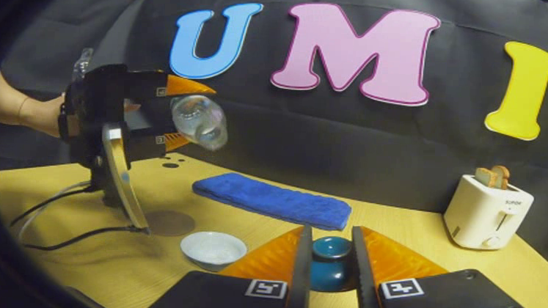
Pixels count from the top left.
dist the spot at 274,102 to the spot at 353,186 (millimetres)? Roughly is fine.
321 mm
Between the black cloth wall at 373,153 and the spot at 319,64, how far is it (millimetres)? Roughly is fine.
278 mm
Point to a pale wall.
pale wall not visible
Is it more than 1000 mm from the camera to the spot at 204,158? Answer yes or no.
no
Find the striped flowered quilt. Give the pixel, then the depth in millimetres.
striped flowered quilt not found
